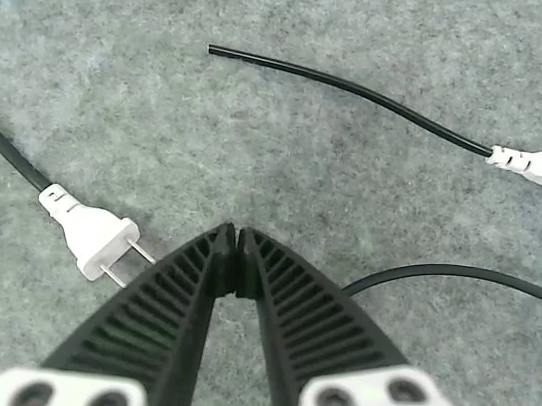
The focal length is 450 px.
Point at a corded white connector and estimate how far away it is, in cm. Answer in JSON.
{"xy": [100, 238], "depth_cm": 16.2}
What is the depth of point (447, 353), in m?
0.174
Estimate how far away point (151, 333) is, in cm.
8.9
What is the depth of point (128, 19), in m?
0.206
